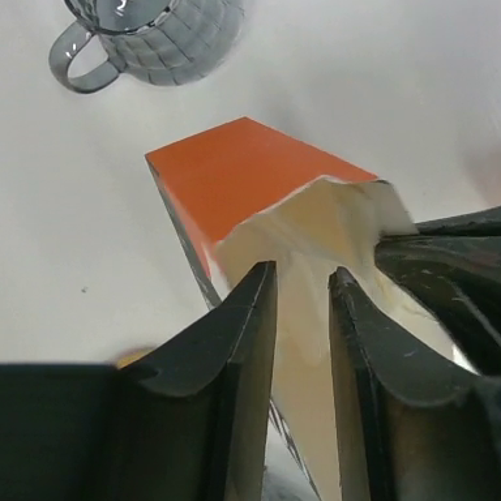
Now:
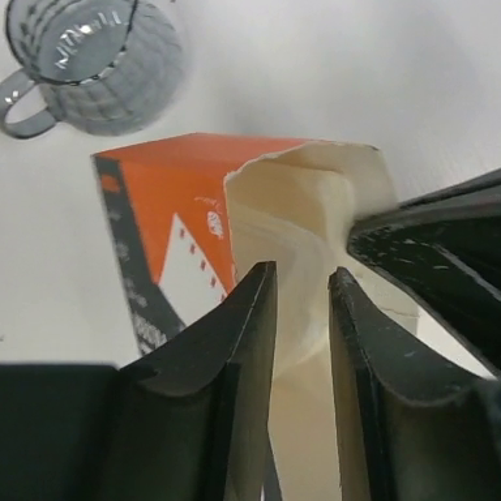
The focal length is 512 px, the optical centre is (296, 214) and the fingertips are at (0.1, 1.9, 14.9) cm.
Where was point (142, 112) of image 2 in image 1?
[204, 58]
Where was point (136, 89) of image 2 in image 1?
[195, 34]
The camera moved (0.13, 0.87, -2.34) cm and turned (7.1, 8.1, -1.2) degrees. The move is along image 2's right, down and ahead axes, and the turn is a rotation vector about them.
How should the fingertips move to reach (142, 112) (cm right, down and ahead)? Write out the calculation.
Same point in image 1: (204, 58)
Lens distortion: small
With the camera's turn undone = (204, 58) rotated by (-7.1, -8.1, 1.2) degrees = (133, 118)
Parallax in x = 133 - 142 = -9 px, too small to triangulate
Depth ≈ 37.4 cm
Right of the camera = (x - centre x) × depth / focal length = (142 - 296) × 37.4 / 512 = -11.2 cm
Down from the camera = (y - centre y) × depth / focal length = (112 - 214) × 37.4 / 512 = -7.5 cm
Offset = (right, down, depth) - fingertips = (-11.2, -7.5, 37.4) - (0.1, 1.9, 14.9) = (-11.3, -9.4, 22.5) cm
Between the fingers? no
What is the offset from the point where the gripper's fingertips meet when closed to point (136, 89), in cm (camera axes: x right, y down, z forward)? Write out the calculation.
Same point in image 1: (195, 34)
Lens distortion: small, but there's too little parallax to triangulate reliably
Depth ≈ 35.0 cm
Right of the camera = (x - centre x) × depth / focal length = (136 - 296) × 35.0 / 512 = -10.9 cm
Down from the camera = (y - centre y) × depth / focal length = (89 - 214) × 35.0 / 512 = -8.5 cm
Offset = (right, down, depth) - fingertips = (-10.9, -8.5, 35.0) - (0.1, 1.9, 14.9) = (-11.0, -10.4, 20.1) cm
Between the fingers? no
